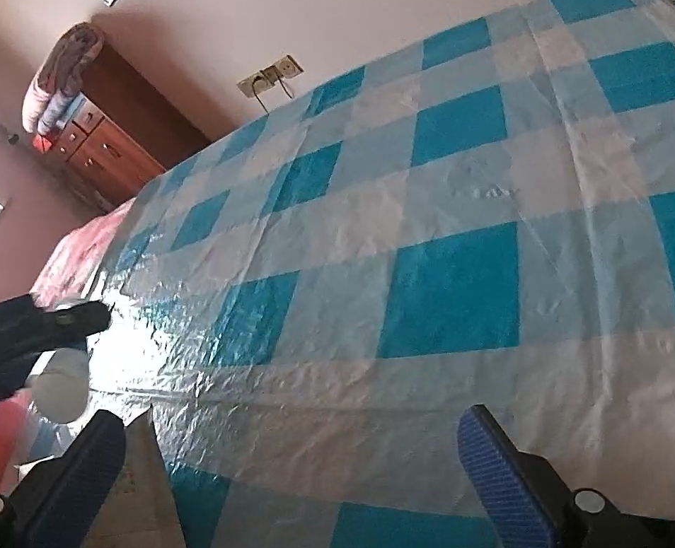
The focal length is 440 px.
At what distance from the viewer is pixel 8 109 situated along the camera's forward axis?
2149mm

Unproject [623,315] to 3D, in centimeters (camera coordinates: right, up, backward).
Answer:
(9.4, -1.2, -12.0)

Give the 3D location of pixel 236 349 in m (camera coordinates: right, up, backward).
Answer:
(-0.052, -0.039, -0.219)

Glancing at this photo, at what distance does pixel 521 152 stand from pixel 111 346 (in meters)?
0.315

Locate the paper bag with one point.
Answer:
[136,533]

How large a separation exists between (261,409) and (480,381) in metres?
0.097

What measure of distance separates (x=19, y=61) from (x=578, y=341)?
10.268 ft

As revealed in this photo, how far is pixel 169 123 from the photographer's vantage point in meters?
2.044

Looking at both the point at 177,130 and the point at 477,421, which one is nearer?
the point at 477,421

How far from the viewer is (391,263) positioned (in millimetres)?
194

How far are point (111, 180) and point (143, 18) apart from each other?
3.647ft

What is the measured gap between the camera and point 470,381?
5.50 inches

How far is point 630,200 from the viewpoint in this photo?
141 mm

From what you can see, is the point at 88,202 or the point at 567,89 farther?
the point at 88,202

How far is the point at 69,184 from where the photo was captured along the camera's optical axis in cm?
253.6

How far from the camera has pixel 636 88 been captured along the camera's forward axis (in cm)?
16.9

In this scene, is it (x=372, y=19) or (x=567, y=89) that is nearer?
(x=567, y=89)

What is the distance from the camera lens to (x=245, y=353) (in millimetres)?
213
